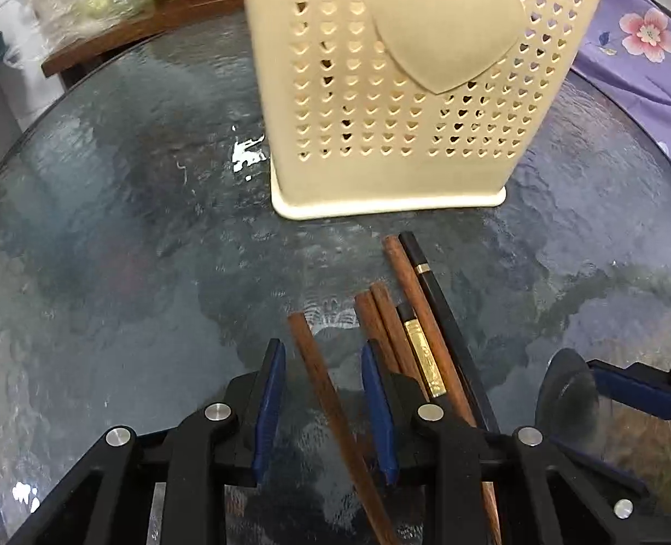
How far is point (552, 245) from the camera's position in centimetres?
16.4

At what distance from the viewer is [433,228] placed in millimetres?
165

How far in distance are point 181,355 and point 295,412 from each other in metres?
0.05

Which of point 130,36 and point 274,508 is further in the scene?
point 130,36

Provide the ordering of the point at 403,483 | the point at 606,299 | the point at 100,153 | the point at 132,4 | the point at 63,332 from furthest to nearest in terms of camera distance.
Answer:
the point at 132,4, the point at 100,153, the point at 606,299, the point at 63,332, the point at 403,483

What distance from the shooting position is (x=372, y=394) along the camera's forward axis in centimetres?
9.5

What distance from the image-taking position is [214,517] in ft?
0.15

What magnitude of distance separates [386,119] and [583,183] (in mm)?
183

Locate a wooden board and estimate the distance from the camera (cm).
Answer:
(125, 37), 41.9 cm

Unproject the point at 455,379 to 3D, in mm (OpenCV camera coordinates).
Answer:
(47, 41, 120)

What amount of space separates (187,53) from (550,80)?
13.91 inches

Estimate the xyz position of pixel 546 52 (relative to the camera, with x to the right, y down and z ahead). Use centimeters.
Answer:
(8.4, -8.4, 9.1)

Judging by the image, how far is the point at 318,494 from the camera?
10.3cm

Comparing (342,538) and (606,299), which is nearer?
(342,538)

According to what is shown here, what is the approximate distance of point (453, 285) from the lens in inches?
5.87

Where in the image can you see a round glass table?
[103, 248]

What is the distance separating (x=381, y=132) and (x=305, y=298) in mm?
76

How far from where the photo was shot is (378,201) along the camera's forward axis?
16.4 cm

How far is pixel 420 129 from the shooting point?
0.13 m
